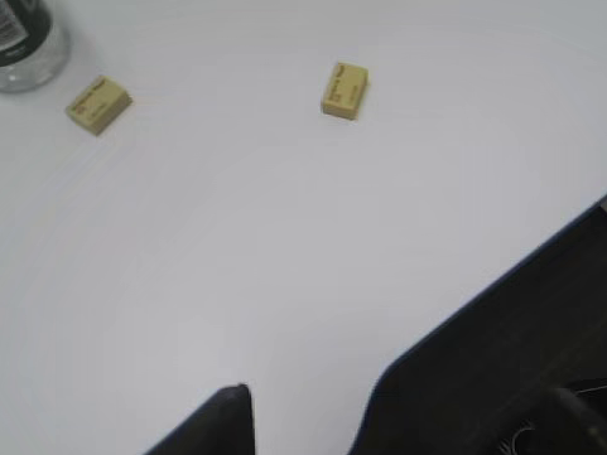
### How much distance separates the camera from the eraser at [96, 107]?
about 0.368 m

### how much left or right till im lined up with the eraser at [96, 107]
0.170 m left

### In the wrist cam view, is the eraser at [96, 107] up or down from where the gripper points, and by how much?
0.029 m up

